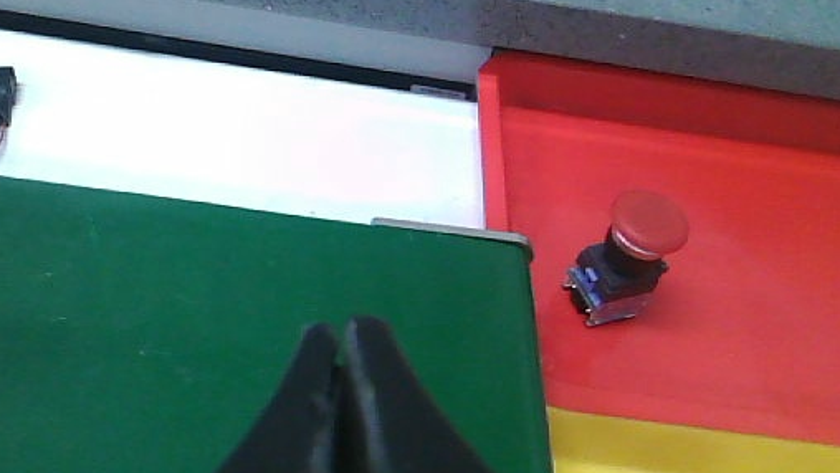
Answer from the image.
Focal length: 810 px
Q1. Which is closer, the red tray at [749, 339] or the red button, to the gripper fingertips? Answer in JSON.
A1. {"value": "red button"}

